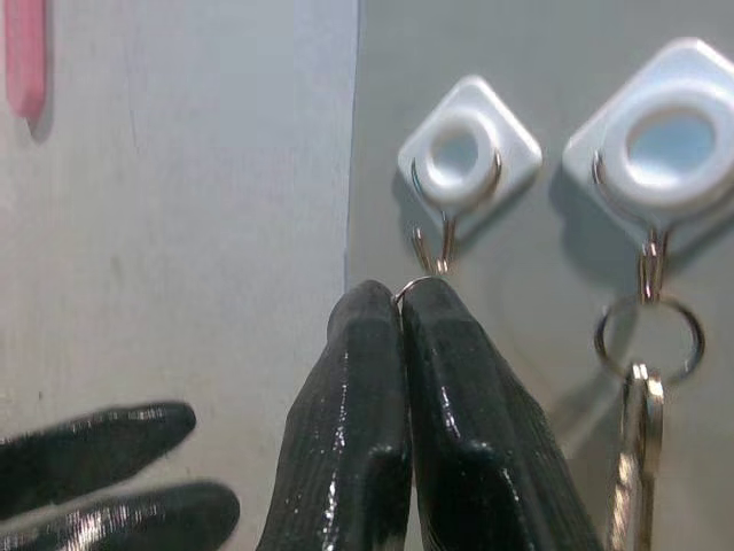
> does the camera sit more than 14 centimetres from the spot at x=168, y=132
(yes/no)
Yes
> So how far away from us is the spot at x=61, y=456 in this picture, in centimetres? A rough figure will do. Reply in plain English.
Estimated at 16 centimetres.
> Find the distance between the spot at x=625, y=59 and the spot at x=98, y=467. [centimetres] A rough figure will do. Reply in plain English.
The distance is about 21 centimetres.
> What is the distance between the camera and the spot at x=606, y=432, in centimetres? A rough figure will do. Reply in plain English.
It's about 12 centimetres away.
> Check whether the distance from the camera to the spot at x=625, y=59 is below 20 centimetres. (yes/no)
Yes
